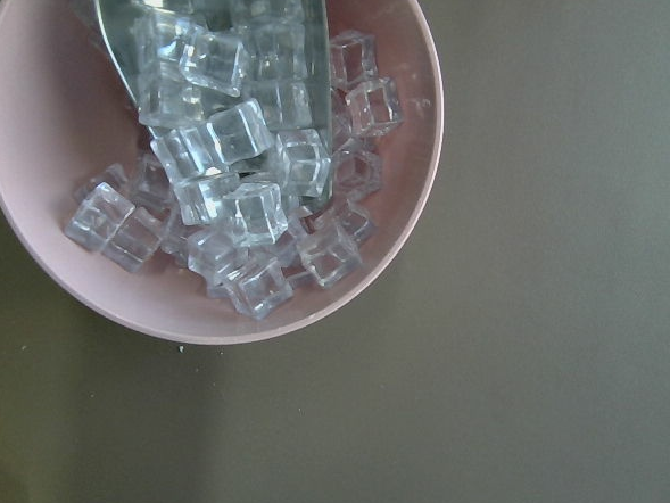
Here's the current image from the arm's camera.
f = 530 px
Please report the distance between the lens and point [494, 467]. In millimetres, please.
~340 millimetres
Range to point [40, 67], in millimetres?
~246 millimetres
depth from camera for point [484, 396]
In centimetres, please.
~33.6 centimetres
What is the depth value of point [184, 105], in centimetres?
~23.3 centimetres
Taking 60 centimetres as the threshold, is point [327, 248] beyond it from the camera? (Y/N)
N
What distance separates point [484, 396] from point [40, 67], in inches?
~12.1 inches
